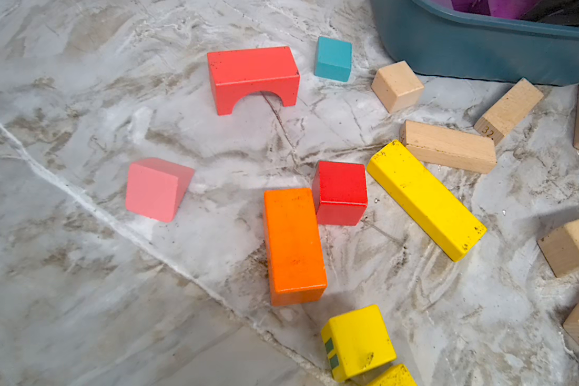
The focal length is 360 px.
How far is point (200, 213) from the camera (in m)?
0.22
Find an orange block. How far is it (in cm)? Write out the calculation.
Pixel: (296, 267)
Endpoints: (289, 189), (300, 302)
Size in pixels = sqrt((300 - 289)^2 + (302 - 189)^2) = 114 px
Physical size ≈ 6.0 cm
Depth = focal length * physical size / size in pixels = 360 * 6.0 / 114 = 18.9 cm
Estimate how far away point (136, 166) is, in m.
0.20
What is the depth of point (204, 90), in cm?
25.5
